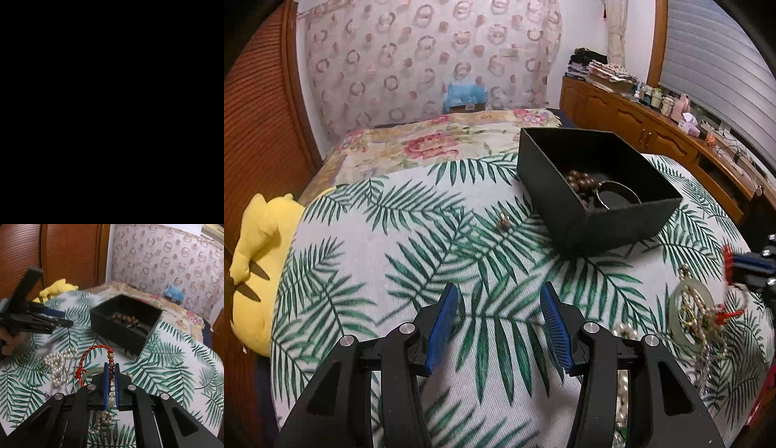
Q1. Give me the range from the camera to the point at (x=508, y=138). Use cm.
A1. 95.7 cm

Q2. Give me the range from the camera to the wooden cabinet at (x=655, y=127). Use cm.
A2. 95.8 cm

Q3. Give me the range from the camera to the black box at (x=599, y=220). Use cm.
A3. 12.9 cm

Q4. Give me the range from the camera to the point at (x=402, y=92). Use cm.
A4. 139.5 cm

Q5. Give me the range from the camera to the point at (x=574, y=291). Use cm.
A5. 14.8 cm

